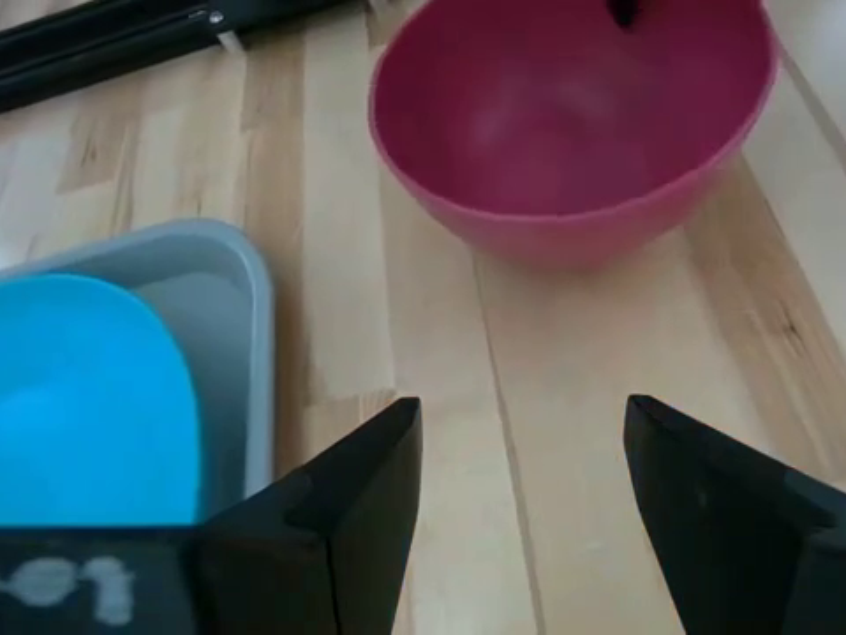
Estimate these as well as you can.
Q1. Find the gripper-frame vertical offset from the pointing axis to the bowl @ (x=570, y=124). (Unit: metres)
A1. 0.051 metres up

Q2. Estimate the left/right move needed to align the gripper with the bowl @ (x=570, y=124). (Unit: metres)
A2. 0.036 metres right

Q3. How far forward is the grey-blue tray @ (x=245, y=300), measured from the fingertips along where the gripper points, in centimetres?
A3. 17.6 centimetres

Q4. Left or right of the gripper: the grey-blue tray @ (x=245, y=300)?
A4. Left

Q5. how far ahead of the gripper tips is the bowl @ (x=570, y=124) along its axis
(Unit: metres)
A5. 0.202 metres

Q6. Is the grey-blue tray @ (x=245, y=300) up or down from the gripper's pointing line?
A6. Down

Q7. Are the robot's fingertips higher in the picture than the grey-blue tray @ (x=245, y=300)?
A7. No

